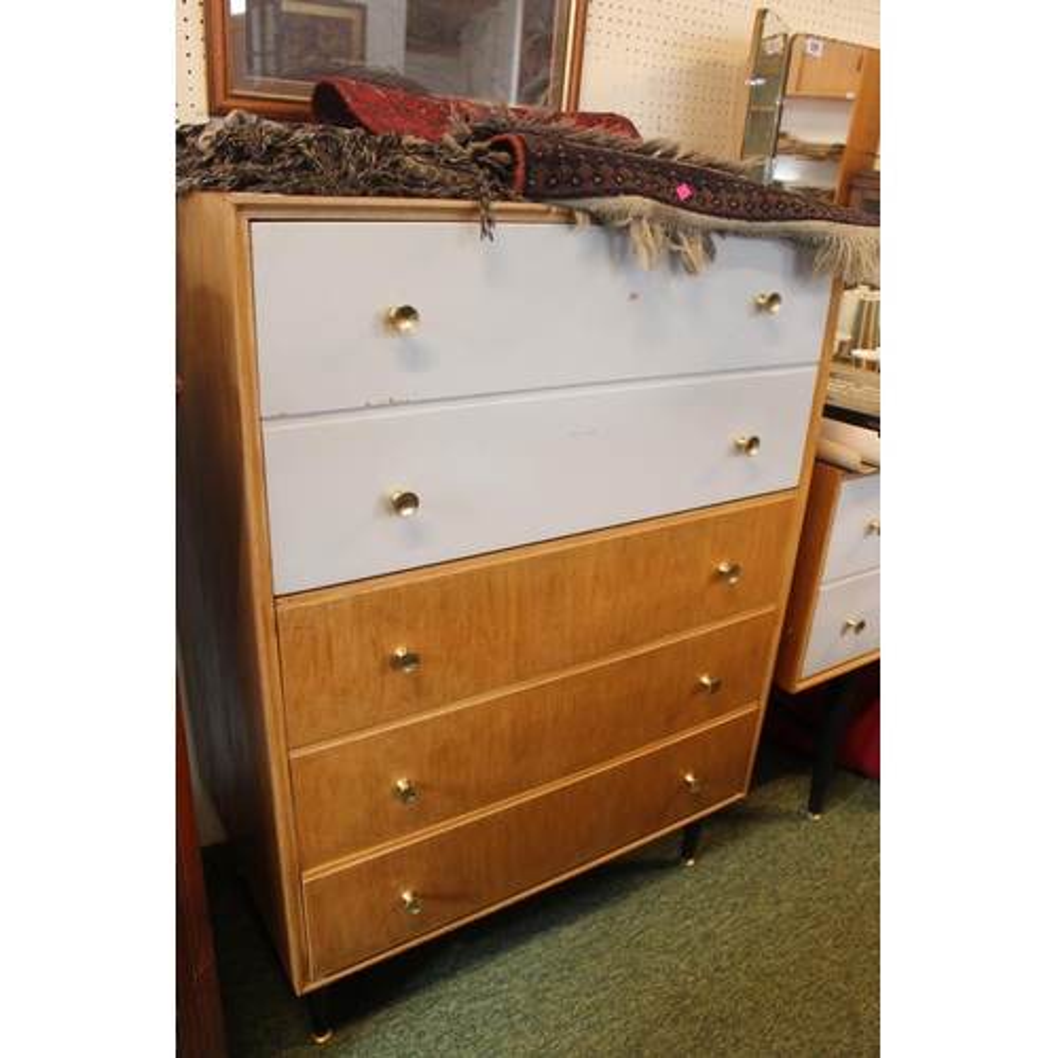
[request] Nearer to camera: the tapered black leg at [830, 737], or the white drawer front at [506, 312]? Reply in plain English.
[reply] It looks like the white drawer front is nearer.
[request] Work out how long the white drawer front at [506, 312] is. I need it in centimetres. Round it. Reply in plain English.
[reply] Around 68 cm long.
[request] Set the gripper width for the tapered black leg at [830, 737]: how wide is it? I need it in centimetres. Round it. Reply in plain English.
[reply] 4 cm, roughly.
